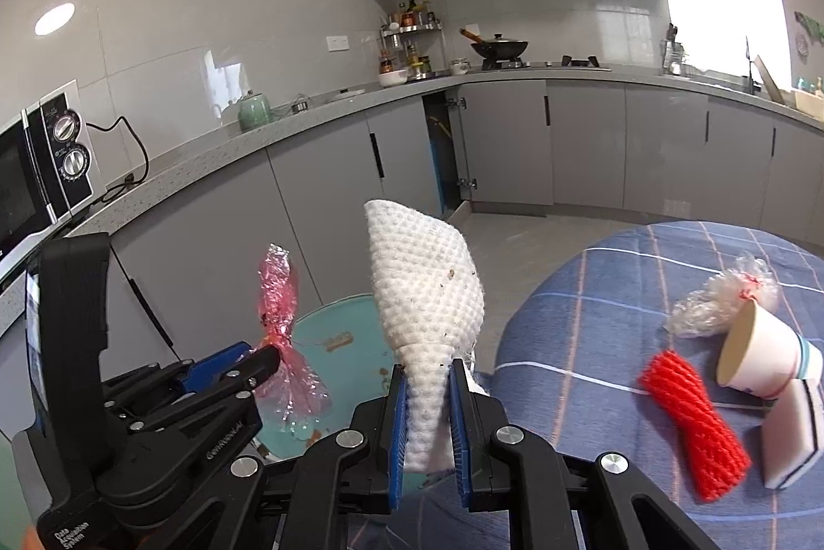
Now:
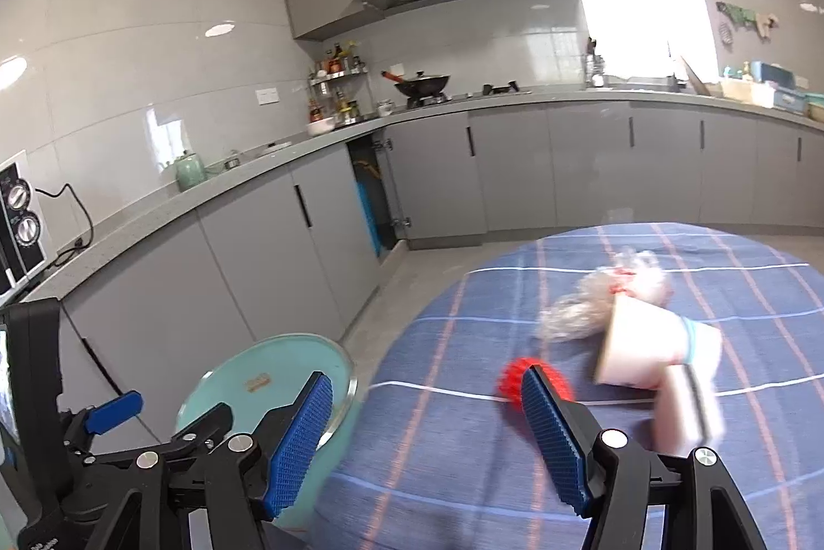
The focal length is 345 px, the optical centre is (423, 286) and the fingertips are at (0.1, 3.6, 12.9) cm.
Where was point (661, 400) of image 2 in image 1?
[775, 410]
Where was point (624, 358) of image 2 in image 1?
[753, 365]
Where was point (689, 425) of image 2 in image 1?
[807, 437]
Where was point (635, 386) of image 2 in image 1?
[753, 393]
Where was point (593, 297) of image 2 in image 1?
[720, 297]
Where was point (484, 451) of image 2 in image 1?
[627, 446]
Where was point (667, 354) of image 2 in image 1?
[787, 367]
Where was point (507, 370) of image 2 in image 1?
[650, 362]
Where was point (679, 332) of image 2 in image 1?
[797, 347]
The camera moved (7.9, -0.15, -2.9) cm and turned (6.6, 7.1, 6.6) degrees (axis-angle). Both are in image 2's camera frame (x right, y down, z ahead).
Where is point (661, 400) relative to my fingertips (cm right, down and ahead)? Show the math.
In image 1: (775, 410)
Lens distortion: too large to triangulate
Depth ≈ 17.3 cm
Right of the camera ≈ 15.2 cm
Down from the camera ≈ 7.2 cm
From the fingertips = (right, down, depth) − fingertips = (15.2, 7.2, 17.3) − (0.1, 3.6, 12.9) = (15.1, 3.6, 4.4) cm
Between the fingers? no
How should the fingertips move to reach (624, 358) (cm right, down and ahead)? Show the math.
In image 1: (753, 365)
Lens distortion: too large to triangulate
Depth ≈ 19.5 cm
Right of the camera ≈ 13.2 cm
Down from the camera ≈ 4.7 cm
From the fingertips = (right, down, depth) − fingertips = (13.2, 4.7, 19.5) − (0.1, 3.6, 12.9) = (13.1, 1.1, 6.6) cm
Between the fingers? no
